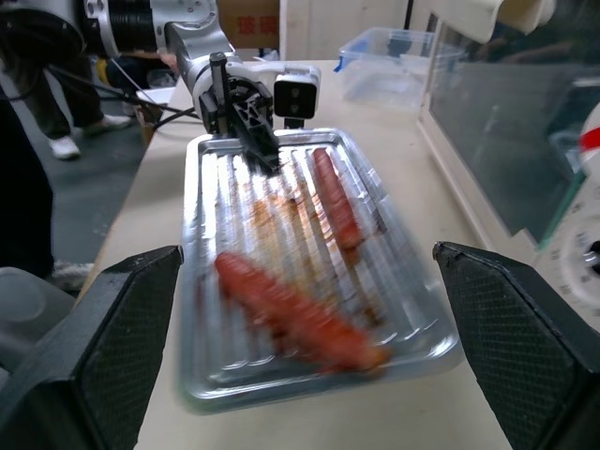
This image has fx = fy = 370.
<question>I wonder if the point at (x=547, y=301) is further away from the camera than the point at (x=299, y=371).</question>
<answer>no</answer>
<question>How far is the point at (x=523, y=273) located from the point at (x=268, y=312)? [centimetres]</question>
<answer>The distance is about 15.8 cm.</answer>
<question>The point at (x=472, y=217) is how far from the camera? [centimetres]</question>
<answer>It's about 29.2 cm away.</answer>
<question>The point at (x=268, y=312) is how far from the camera? [centimetres]</question>
<answer>21.3 cm from the camera.</answer>
<question>Depth to the point at (x=523, y=273), please. [centimetres]</question>
<answer>Looks like 7.3 cm.</answer>
<question>Estimate the camera's range to the point at (x=206, y=118). [centimetres]</question>
<answer>I'd say 31.5 cm.</answer>
<question>What is the direct line distance between the point at (x=299, y=371) and the point at (x=472, y=217)? [centimetres]</question>
<answer>Looks like 18.7 cm.</answer>
<question>Depth estimate for the point at (x=370, y=342), please. [centimetres]</question>
<answer>Somewhere near 20.8 cm.</answer>
